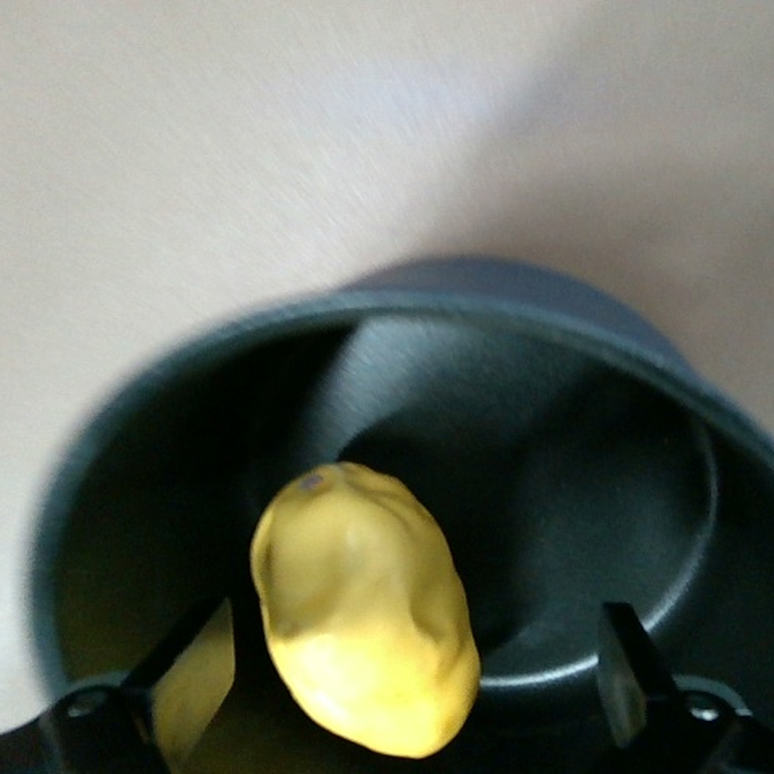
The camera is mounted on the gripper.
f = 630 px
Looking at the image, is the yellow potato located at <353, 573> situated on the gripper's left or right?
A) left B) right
A)

